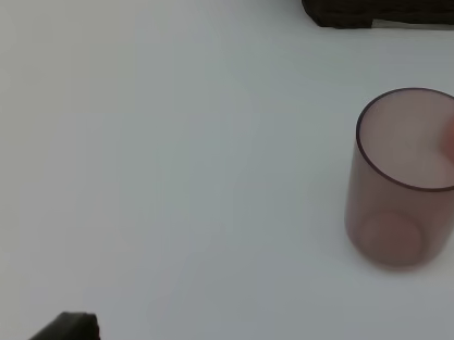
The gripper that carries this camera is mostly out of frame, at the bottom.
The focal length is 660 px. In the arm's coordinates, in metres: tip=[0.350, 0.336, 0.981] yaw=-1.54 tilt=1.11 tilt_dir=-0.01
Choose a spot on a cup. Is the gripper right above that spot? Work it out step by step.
Cup: pixel (416, 176)
Where the gripper would land: below the image
Gap right in the image ≈ 0.091 m
Gap up in the image ≈ 0.187 m
Image right, in the arm's axes = (cos(yaw), sin(yaw)) = (cos(-1.54), sin(-1.54)) = (0.031, -1.000)
Image up, in the arm's axes = (-sin(yaw), cos(yaw)) = (1.000, 0.031)
Move = gap right * image right + gap up * image up = 0.091 * (0.031, -1.000) + 0.187 * (1.000, 0.031) = (0.190, -0.085) m
New position = tip + move = (0.350, 0.336) + (0.190, -0.085) = (0.540, 0.251) m
Length of the move = sqrt(0.190^2 + (-0.085)^2) = 0.208 m
Lined up (within 0.02 m)? 0.208 >= 0.02, so no
